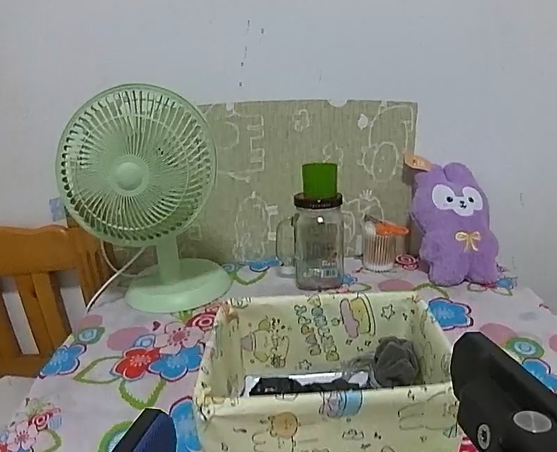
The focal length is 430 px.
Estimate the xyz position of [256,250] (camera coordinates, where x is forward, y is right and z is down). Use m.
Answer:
(0.772, -0.040, 0.045)

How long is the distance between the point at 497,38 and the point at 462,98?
0.466 ft

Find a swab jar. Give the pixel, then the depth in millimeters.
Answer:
[380, 247], 679 millimeters

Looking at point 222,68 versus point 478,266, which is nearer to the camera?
point 478,266

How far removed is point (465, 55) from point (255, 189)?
1.455 ft

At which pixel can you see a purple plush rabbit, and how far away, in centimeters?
(455, 226), 62.8 centimeters

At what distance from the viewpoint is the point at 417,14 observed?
650 millimetres

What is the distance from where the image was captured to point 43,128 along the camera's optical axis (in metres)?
0.699

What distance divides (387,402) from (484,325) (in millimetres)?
316

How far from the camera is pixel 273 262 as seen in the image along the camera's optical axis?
75.5 centimetres

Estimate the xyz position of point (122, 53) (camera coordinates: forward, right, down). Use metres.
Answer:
(0.670, -0.276, -0.305)

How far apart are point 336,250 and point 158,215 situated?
0.851 ft

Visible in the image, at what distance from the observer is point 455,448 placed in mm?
271

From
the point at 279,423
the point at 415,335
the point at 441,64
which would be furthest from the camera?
the point at 441,64

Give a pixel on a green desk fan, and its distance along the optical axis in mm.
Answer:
[139,190], 505 mm

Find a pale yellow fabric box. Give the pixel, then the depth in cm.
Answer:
(327, 434), 26.4 cm

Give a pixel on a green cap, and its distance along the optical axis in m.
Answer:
[319,180], 0.606 m

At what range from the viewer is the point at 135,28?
0.658 meters

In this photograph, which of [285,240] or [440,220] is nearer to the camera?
[440,220]

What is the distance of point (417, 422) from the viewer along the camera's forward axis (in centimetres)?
26.2

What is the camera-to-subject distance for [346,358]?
0.405 metres

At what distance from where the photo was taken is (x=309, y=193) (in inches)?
24.20
